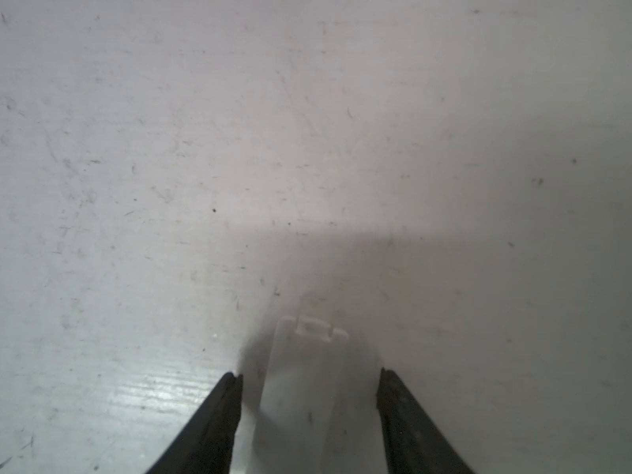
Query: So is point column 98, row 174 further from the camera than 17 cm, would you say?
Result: No.
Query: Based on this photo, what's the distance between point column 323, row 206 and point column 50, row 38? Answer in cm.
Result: Roughly 12.5 cm in a straight line.
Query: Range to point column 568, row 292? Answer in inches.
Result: It's 3.8 in away.
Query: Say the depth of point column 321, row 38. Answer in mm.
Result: That's 99 mm.
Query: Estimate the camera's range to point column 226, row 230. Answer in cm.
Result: Its depth is about 9.9 cm.
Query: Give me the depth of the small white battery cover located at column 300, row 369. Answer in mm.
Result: The camera is 99 mm from the small white battery cover located at column 300, row 369.
